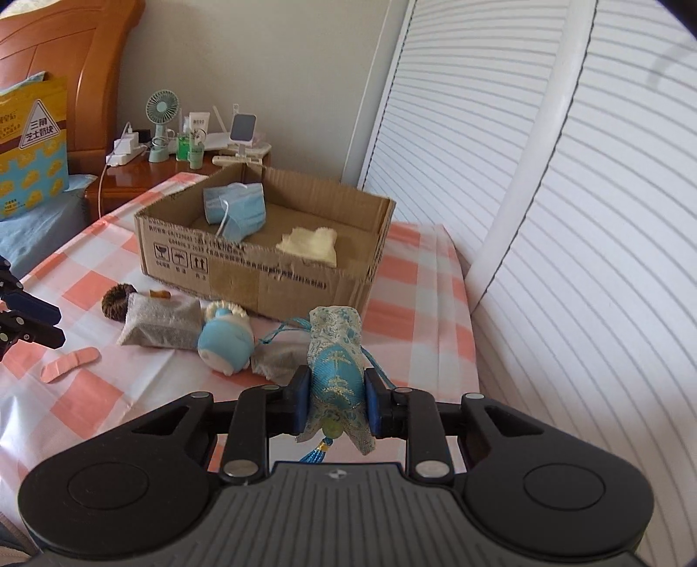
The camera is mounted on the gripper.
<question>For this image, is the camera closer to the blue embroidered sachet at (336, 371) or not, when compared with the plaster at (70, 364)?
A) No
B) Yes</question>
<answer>B</answer>
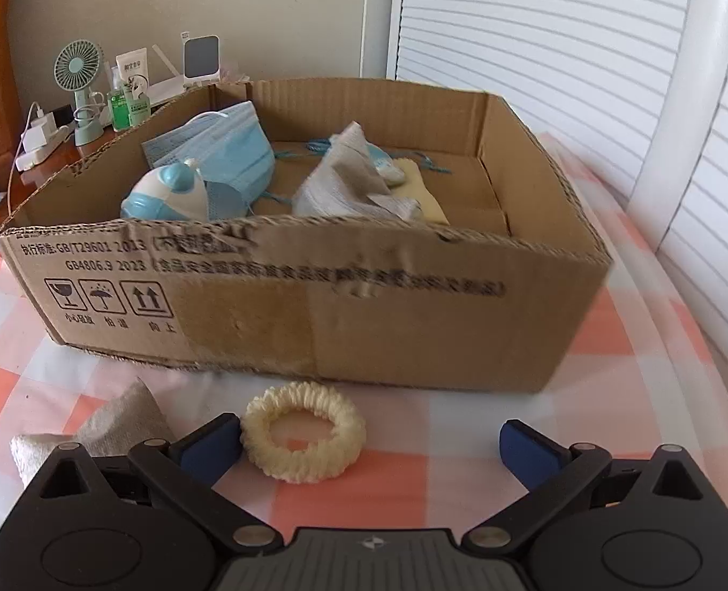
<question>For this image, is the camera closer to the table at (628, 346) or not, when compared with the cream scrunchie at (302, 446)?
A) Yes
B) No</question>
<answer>B</answer>
